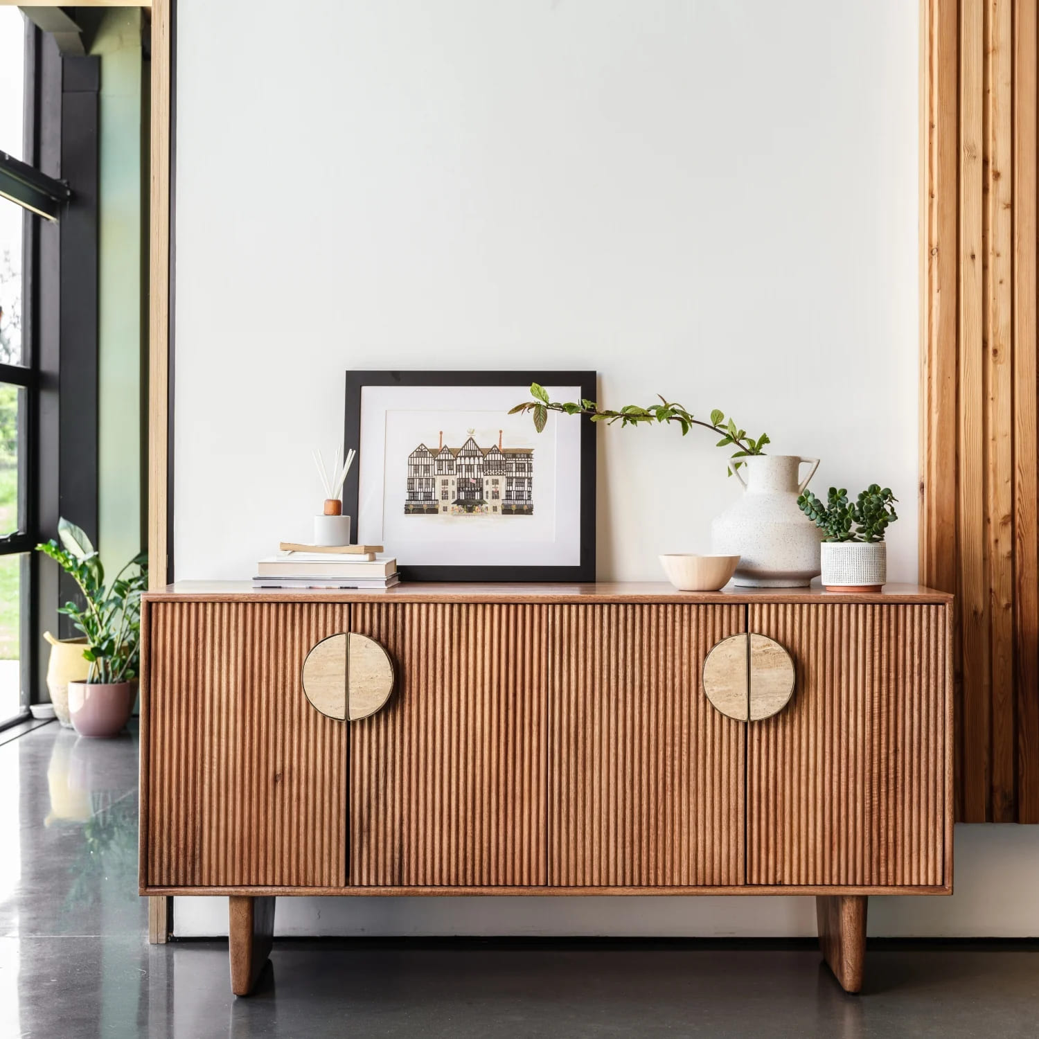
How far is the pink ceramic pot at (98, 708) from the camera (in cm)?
475.0
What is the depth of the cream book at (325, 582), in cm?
212.1
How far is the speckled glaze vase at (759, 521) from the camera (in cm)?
221.7
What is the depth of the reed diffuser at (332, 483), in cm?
226.6
